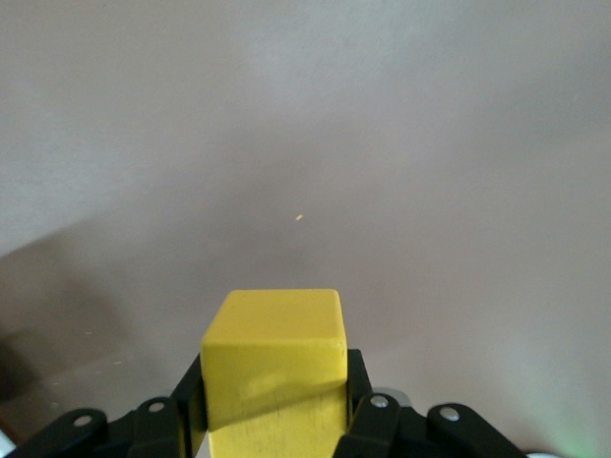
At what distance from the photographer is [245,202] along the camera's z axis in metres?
0.424

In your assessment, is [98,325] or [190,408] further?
[98,325]

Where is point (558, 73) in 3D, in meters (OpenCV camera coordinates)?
(0.253, -0.156, 0.378)

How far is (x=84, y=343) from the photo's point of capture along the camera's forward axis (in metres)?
0.488

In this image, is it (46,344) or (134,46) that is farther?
(46,344)

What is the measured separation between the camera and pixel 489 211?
0.427m

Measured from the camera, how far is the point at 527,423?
21.11 inches

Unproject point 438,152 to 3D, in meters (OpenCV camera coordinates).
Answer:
(0.141, -0.081, 0.405)

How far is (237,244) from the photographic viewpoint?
0.441 m

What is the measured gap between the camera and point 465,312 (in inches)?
18.60

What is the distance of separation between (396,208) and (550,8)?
9.37 inches

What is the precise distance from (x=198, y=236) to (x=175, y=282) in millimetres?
69

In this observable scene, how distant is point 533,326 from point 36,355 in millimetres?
644

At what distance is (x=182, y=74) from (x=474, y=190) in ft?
1.088

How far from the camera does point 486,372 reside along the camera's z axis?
0.505 m

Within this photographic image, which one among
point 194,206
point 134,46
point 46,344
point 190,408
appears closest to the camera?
point 190,408

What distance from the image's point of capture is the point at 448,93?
385 mm

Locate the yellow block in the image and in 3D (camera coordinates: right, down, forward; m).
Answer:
(274, 369), at (-0.010, 0.047, 0.128)
